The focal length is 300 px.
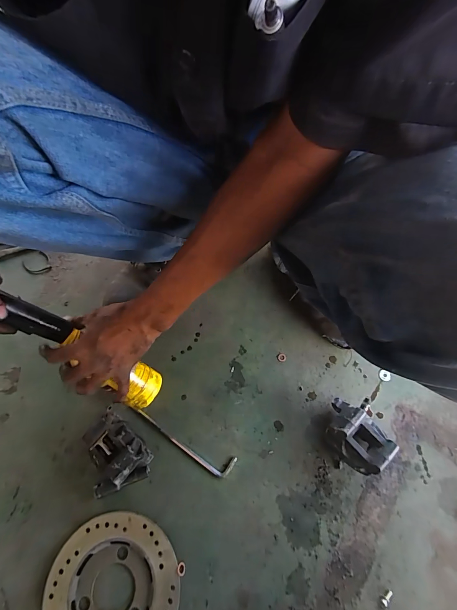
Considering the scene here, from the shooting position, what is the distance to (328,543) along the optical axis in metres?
0.412

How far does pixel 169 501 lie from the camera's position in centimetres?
43.7

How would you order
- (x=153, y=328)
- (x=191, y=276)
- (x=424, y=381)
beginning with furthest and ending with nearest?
(x=153, y=328), (x=191, y=276), (x=424, y=381)

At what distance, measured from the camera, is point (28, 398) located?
503 mm

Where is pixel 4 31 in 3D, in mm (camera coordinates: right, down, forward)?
(-139, -169, 184)

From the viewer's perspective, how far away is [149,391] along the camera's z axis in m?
0.450

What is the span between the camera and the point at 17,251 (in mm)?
623

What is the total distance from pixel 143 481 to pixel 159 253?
0.342m

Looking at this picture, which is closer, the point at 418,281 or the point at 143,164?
the point at 418,281

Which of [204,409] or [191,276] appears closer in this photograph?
[191,276]

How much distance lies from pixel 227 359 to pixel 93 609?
37.4 cm

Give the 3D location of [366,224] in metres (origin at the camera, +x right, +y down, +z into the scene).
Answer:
(0.089, -0.052, 0.192)

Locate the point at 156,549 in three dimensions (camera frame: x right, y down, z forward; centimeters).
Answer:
(-10.0, 33.7, 40.8)

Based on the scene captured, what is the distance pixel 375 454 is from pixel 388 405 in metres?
0.106

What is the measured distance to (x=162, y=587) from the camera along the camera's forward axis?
1.285ft

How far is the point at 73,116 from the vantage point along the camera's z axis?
222mm

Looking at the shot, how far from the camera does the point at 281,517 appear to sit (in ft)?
1.396

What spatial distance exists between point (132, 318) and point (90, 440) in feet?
0.658

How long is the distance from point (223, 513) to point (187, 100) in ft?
1.631

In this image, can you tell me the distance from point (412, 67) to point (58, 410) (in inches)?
23.29

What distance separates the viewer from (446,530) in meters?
0.414

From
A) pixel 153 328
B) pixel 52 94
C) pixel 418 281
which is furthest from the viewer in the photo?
pixel 153 328
